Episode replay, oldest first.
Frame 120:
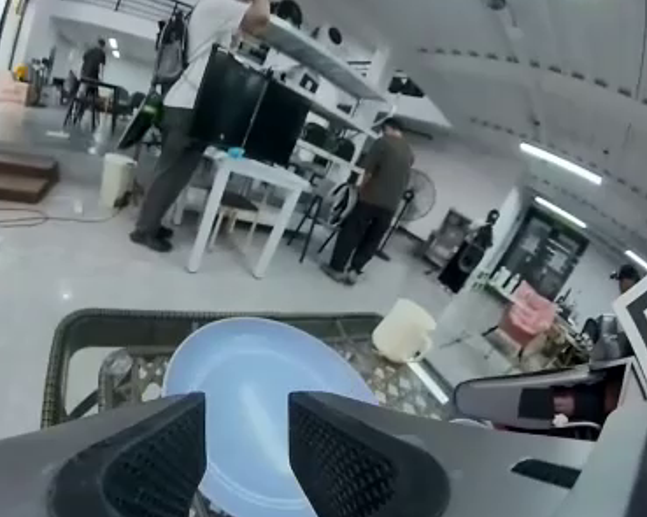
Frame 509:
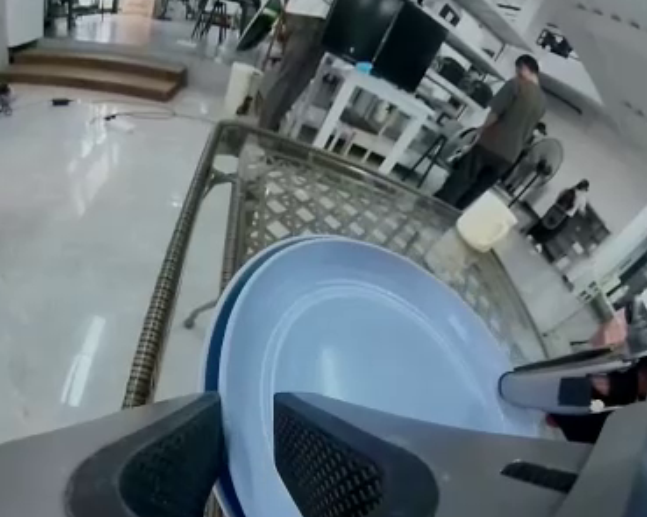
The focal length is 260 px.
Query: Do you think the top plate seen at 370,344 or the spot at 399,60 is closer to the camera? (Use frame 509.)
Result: the top plate seen at 370,344
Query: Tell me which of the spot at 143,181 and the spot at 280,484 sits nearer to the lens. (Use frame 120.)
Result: the spot at 280,484
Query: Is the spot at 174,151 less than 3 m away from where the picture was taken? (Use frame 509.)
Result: yes
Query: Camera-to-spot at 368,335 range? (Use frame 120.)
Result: 0.54 m
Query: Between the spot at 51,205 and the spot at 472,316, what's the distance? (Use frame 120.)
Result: 5.02 m
